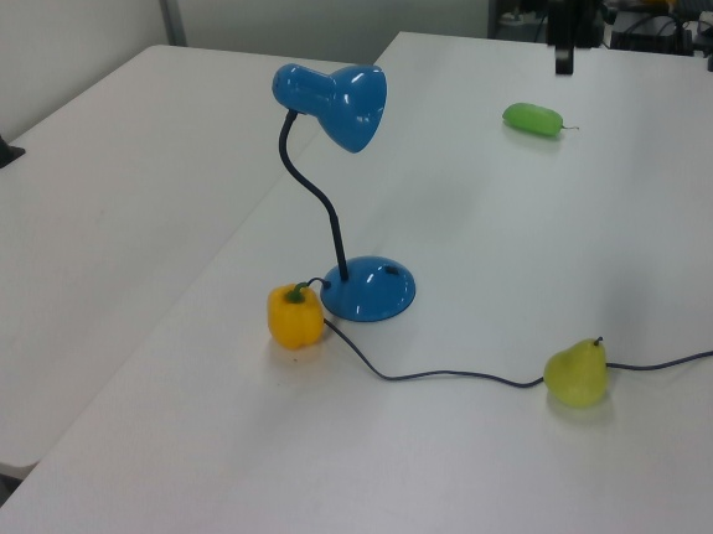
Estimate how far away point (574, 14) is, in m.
0.923
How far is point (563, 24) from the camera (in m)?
0.892
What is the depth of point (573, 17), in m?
0.930
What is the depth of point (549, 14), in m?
0.895
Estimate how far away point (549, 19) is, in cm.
89.7
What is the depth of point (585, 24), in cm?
99.8
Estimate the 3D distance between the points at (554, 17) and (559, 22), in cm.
0.8
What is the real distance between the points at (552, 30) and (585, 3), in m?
0.059
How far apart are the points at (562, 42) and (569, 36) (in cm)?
1.2
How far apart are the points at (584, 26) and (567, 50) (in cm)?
10.0
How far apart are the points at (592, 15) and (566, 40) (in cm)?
11.5
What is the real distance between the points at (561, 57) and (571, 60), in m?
0.013
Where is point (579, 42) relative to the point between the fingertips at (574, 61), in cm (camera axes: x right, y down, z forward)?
1.3, -3.2, 2.8
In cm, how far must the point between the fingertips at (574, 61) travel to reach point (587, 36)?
4.7
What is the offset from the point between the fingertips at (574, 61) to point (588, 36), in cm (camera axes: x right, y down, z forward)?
2.2, -3.7, 1.9
